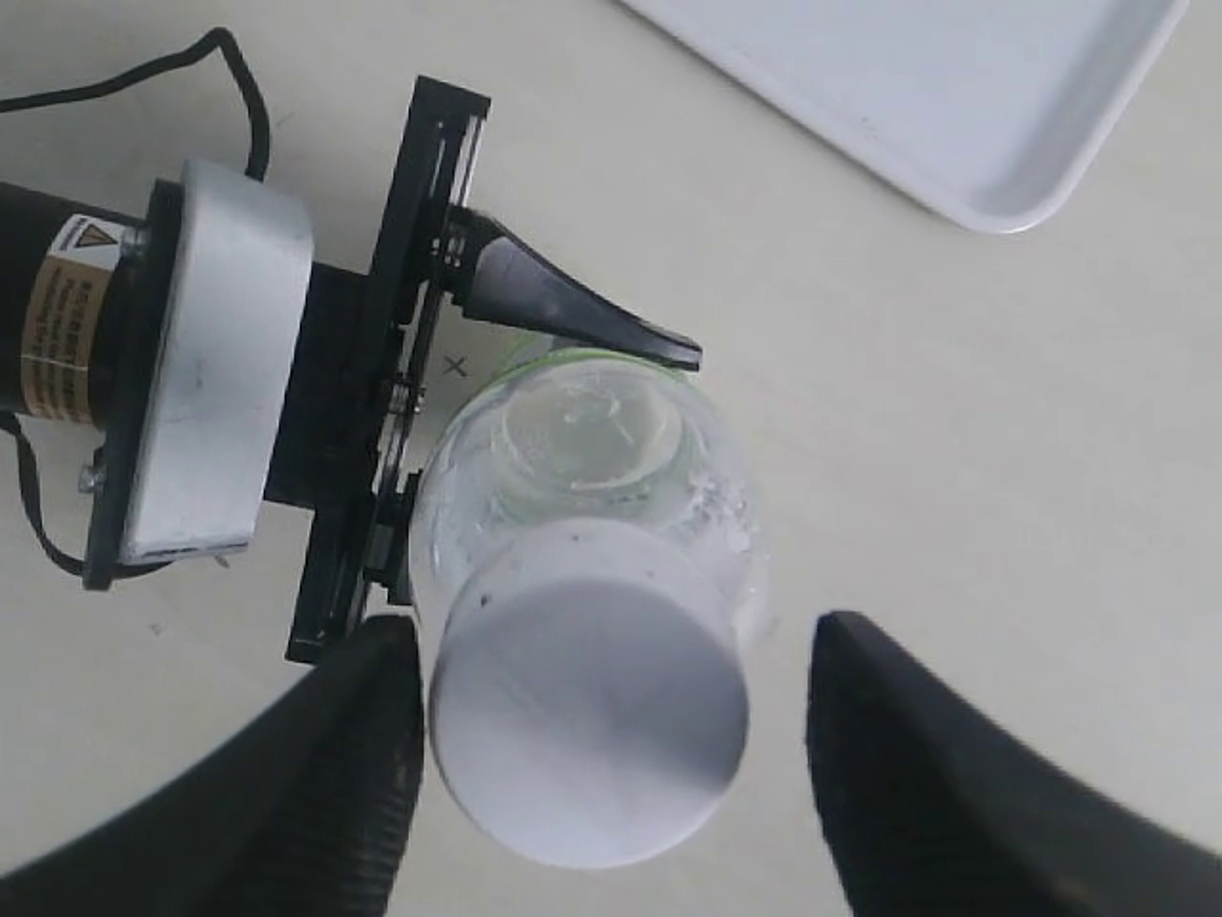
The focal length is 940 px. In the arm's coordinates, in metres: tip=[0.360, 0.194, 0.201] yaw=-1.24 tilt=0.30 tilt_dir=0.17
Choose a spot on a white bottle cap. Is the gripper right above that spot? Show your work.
White bottle cap: pixel (587, 705)
Spot straight below the gripper: (620, 686)
Gap right in the picture ≈ -0.005 m
Gap up in the picture ≈ 0.004 m
Picture right, in the arm's axes = (cos(yaw), sin(yaw)) = (cos(-1.24), sin(-1.24)) = (0.325, -0.946)
Picture up, in the arm's axes = (-sin(yaw), cos(yaw)) = (0.946, 0.325)
Move = gap right * picture right + gap up * picture up = -0.005 * (0.325, -0.946) + 0.004 * (0.946, 0.325) = (0.002, 0.006) m
Target = tip + move = (0.360, 0.194) + (0.002, 0.006) = (0.362, 0.200) m
Distance to move = sqrt(0.002^2 + 0.006^2) = 0.006 m
Lined up (within 0.02 m)? 0.006 < 0.02, so yes
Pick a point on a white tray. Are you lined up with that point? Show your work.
White tray: pixel (982, 104)
Spot straight below the gripper: (620, 686)
Gap right in the picture ≈ 0.150 m
Gap up in the picture ≈ 0.140 m
Picture right, in the arm's axes = (cos(yaw), sin(yaw)) = (cos(-1.24), sin(-1.24)) = (0.325, -0.946)
Picture up, in the arm's axes = (-sin(yaw), cos(yaw)) = (0.946, 0.325)
Move = gap right * picture right + gap up * picture up = 0.150 * (0.325, -0.946) + 0.140 * (0.946, 0.325) = (0.181, -0.096) m
Target = tip + move = (0.360, 0.194) + (0.181, -0.096) = (0.541, 0.098) m
Distance to move = sqrt(0.181^2 + (-0.096)^2) = 0.205 m
Lined up (within 0.02 m)? 0.205 >= 0.02, so no
